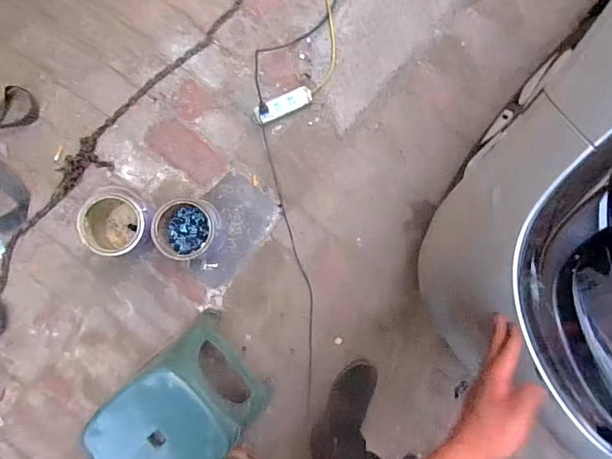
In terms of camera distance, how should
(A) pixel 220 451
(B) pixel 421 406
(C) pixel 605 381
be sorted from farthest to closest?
(B) pixel 421 406 > (A) pixel 220 451 > (C) pixel 605 381

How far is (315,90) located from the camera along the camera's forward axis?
4.005ft

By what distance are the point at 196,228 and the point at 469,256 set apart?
2.448 feet

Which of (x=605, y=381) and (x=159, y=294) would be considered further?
(x=159, y=294)

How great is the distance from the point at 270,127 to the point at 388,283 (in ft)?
1.87

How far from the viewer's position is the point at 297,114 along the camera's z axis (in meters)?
1.23

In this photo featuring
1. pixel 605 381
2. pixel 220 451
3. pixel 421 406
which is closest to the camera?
pixel 605 381

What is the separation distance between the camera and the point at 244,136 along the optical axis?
4.093 feet

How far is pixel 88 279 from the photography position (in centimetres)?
124.9

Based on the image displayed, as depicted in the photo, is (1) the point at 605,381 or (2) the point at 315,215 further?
(2) the point at 315,215

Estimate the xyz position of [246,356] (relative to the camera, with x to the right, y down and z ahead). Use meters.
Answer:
(-0.168, 0.364, 1.210)

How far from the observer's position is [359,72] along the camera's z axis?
3.995 feet

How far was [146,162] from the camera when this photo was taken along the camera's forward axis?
1.26m

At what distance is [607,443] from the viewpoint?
1.568ft

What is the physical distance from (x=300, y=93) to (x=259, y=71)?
0.14 meters

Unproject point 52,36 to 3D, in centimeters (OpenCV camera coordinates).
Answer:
(-71.3, -54.7, 124.1)

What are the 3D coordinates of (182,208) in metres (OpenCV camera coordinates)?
(-0.342, -0.058, 1.201)

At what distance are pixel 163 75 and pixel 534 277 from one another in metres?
1.14

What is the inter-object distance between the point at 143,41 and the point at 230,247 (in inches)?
25.32

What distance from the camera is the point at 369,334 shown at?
1.19 meters

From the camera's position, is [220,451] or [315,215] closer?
[220,451]

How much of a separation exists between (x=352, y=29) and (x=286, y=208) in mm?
561

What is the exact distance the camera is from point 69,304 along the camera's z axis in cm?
125.3
